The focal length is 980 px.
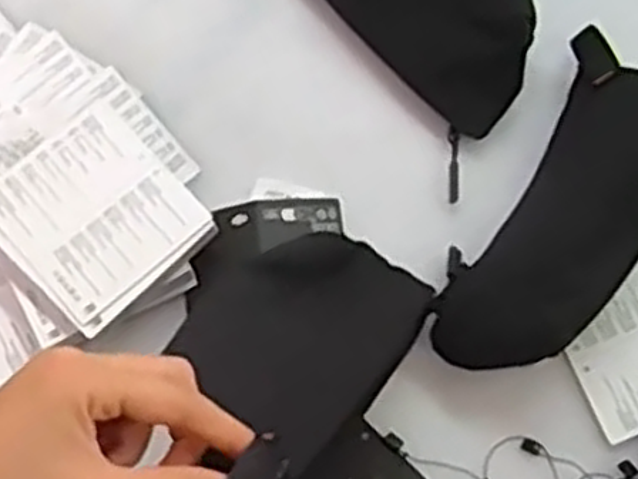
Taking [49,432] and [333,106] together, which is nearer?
[49,432]

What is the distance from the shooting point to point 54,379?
344mm

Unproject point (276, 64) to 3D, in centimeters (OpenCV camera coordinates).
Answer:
(-2.5, -10.6, 60.5)

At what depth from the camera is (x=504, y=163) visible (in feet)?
1.86

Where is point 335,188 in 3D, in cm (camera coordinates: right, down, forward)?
(1.0, -3.0, 58.2)

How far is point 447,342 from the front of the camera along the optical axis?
1.707 feet

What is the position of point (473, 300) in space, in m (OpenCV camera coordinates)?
(0.082, 0.032, 0.517)

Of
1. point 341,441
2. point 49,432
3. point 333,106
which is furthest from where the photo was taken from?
point 333,106

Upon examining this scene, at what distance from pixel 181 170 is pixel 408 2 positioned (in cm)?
16.9

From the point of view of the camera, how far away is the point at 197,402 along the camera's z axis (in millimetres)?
365

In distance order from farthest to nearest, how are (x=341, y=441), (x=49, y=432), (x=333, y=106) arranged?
(x=333, y=106) > (x=341, y=441) > (x=49, y=432)

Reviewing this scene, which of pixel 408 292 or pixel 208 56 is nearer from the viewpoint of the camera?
pixel 408 292

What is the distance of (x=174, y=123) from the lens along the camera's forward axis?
601 mm

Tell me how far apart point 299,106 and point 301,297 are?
0.442ft

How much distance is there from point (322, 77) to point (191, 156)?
0.09 meters

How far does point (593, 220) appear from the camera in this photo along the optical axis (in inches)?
19.66

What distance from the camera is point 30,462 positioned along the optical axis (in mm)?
331

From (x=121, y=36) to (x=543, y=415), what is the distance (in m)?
0.34

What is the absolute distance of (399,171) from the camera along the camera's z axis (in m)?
0.58

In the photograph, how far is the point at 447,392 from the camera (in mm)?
534

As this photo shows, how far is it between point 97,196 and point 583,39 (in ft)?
0.96

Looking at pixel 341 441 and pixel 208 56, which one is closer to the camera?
pixel 341 441

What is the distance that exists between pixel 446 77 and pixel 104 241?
220 millimetres
